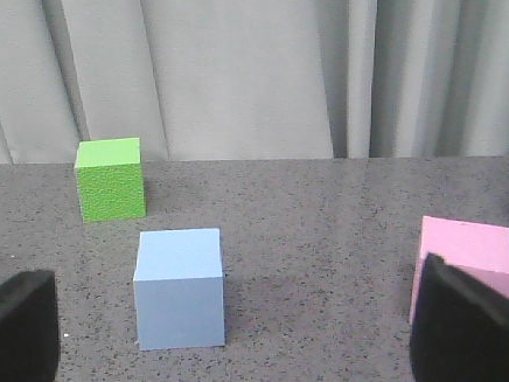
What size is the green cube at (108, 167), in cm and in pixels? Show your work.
Real size ≈ 7.8 cm
Edges: (106, 140), (113, 217)
Size in the image = √((113 - 106)² + (217 - 140)²) = 77 px
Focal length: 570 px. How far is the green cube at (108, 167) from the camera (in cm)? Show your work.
Depth = focal length · real size / size in the image = 570 · 7.8 / 77 = 57.7 cm
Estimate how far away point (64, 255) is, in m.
0.511
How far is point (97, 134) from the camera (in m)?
0.657
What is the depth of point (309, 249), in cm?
51.1
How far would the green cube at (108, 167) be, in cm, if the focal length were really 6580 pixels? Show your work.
Depth = focal length · real size / size in the image = 6580 · 7.8 / 77 = 666.5 cm
